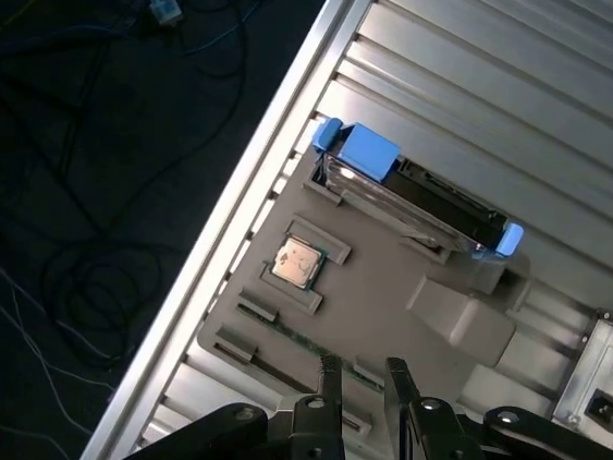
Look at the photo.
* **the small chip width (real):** 3.6 centimeters.
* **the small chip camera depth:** 35.5 centimeters.
